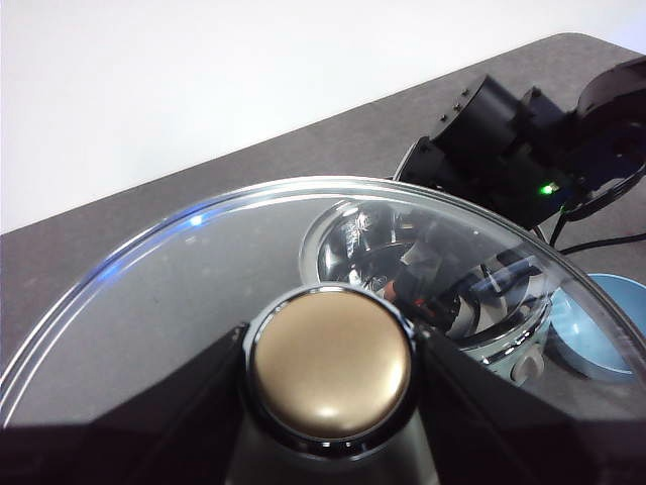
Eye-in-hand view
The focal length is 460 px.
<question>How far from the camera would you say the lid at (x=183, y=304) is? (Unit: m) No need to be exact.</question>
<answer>0.19 metres.</answer>
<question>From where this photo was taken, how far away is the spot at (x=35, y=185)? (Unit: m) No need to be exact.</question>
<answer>0.76 metres.</answer>
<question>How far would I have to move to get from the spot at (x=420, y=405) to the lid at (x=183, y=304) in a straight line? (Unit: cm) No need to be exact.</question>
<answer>11 centimetres.</answer>
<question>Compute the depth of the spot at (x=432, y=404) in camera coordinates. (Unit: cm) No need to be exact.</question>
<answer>11 centimetres.</answer>
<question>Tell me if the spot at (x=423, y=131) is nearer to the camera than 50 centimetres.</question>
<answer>No.</answer>
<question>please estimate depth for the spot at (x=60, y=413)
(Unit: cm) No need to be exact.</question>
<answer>15 centimetres.</answer>
